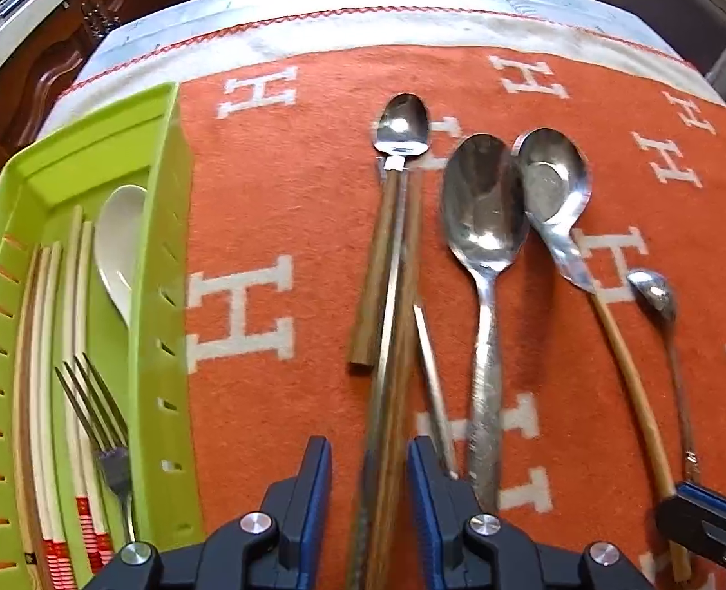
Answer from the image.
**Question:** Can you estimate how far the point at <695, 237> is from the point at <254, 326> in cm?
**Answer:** The Euclidean distance from the point at <254, 326> to the point at <695, 237> measures 24 cm.

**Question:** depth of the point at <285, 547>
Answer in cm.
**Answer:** The distance from the camera to the point at <285, 547> is 7 cm.

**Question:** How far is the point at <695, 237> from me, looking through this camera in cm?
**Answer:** The estimated depth of the point at <695, 237> from the camera is 17 cm.

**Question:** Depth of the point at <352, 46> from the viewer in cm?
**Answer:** In this image, the depth of the point at <352, 46> is roughly 24 cm.

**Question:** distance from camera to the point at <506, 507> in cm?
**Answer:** In camera coordinates, the point at <506, 507> has a depth of 12 cm.

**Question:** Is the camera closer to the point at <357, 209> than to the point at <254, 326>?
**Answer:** no

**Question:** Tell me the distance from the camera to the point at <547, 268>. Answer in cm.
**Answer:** The camera sees the point at <547, 268> at a depth of 16 cm.

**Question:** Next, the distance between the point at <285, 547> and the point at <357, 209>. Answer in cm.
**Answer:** The 3D distance between the point at <285, 547> and the point at <357, 209> comes to 14 cm.

